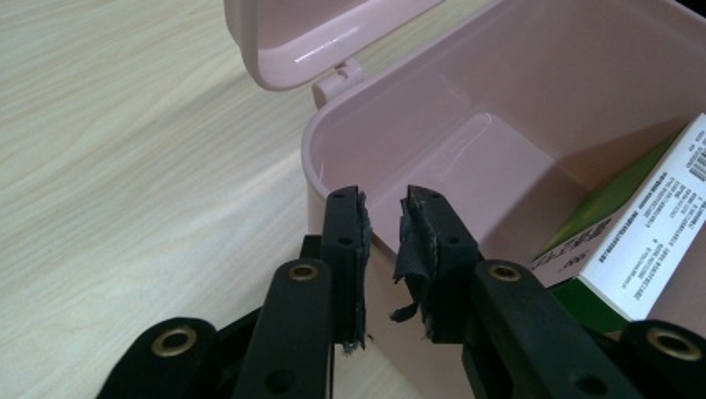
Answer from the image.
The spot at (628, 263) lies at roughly 15.1 centimetres from the camera.
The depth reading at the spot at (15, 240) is 21.7 centimetres.
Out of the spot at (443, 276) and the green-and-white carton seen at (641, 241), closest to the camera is the spot at (443, 276).
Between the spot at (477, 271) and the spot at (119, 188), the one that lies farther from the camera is the spot at (119, 188).
